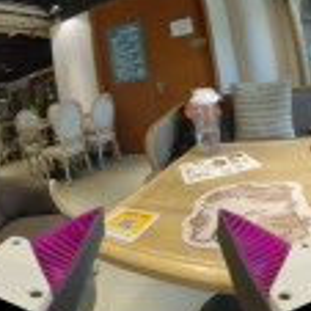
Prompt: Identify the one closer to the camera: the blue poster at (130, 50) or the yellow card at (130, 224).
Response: The yellow card.

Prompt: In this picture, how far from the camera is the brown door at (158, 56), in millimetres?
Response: Roughly 3163 millimetres.

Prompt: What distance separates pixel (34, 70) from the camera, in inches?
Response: Roughly 192.0 inches.

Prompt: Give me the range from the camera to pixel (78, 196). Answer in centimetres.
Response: Roughly 267.0 centimetres.

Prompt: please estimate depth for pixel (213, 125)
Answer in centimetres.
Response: Roughly 76.6 centimetres.

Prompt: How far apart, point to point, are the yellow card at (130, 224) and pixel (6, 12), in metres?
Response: Roughly 4.275 metres.

